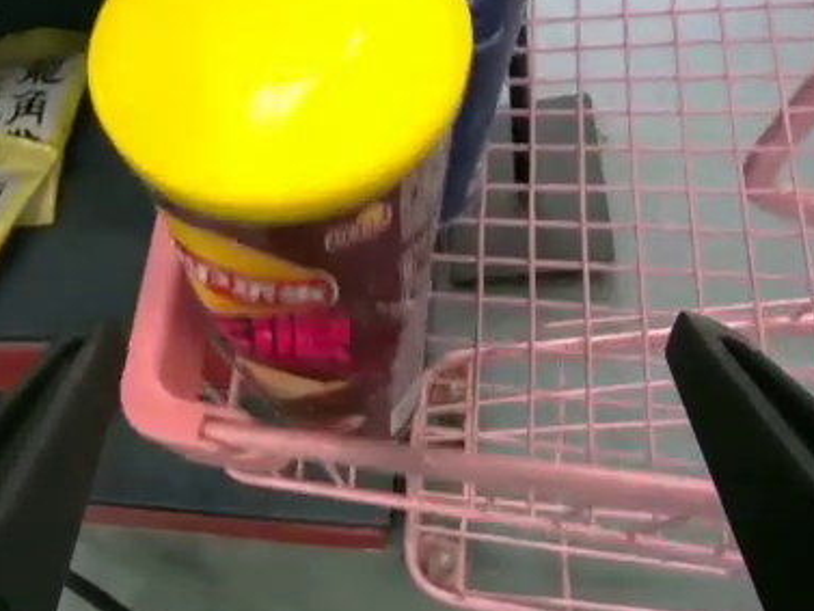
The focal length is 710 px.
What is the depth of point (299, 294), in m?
0.145
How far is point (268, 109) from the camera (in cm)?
11.2
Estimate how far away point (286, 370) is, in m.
0.187
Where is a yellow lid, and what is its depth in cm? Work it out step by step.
Position in the image: (277, 76)
Edges: (91, 96), (460, 96)
Size in pixels = 460 − 91 = 369 px
Real size ≈ 6.1 cm
Depth = focal length × real size ÷ size in pixels = 710 × 6.1 ÷ 369 = 11.7 cm
